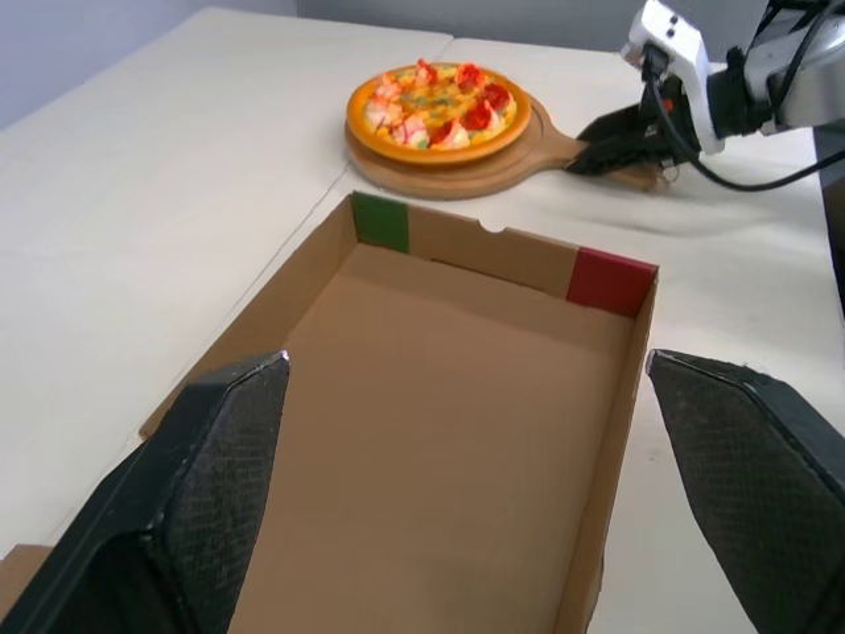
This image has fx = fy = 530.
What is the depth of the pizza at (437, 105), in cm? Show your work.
Physical span ≈ 13.4 cm
Opposite edges: (366, 100), (517, 112)
Apparent span = sqrt((517 - 366)^2 + (112 - 100)^2) = 151 px
Depth = focal length * physical span / apparent span = 530 * 13.4 / 151 = 47.0 cm
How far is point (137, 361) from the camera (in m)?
0.338
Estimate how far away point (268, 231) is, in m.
0.419
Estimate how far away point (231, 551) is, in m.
0.072
